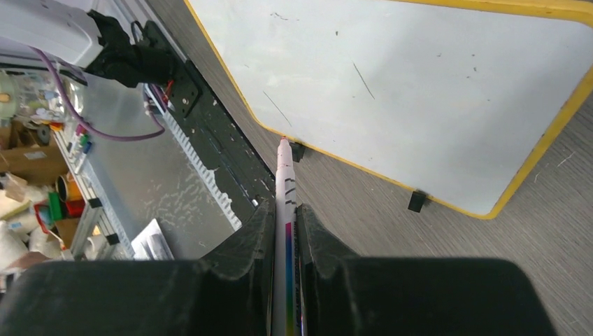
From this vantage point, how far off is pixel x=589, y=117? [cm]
The depth is 25.0 cm.
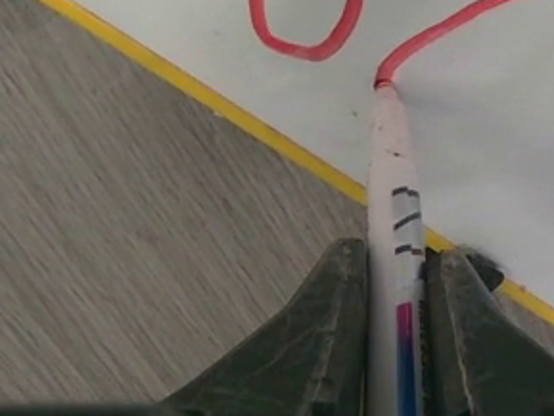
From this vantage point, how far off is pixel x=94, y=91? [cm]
The depth is 24.0 cm.
